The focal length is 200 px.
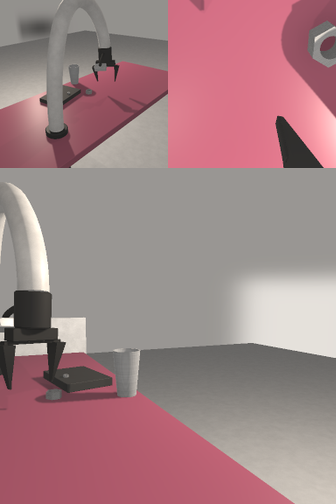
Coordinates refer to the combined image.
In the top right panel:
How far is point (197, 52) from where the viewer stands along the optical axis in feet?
0.579

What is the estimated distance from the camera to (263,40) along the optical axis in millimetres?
172

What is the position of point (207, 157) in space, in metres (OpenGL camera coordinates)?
(-0.059, -0.102, -0.263)

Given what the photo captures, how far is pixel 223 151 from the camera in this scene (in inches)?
9.99

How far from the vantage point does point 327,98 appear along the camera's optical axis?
0.208m

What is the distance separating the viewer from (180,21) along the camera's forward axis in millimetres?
160

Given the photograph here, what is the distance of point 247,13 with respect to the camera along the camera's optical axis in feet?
0.519

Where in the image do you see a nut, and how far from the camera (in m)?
(334,51), 0.169 m

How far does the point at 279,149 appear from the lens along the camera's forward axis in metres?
0.253

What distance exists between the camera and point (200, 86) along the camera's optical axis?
0.197 m
